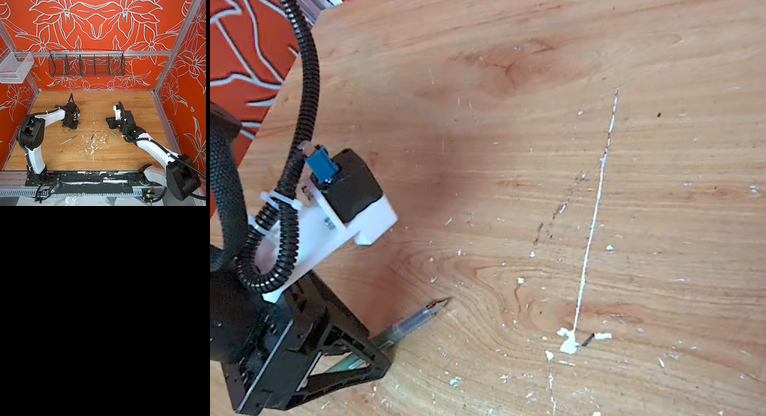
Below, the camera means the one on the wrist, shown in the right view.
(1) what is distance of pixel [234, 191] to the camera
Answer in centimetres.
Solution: 25.6 cm
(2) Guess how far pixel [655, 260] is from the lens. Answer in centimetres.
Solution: 29.0 cm
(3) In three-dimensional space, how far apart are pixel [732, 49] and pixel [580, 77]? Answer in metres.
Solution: 0.108 m
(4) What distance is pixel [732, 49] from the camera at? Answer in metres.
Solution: 0.331 m
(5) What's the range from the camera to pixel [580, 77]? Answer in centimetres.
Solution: 39.8 cm
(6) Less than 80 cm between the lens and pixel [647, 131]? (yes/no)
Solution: yes
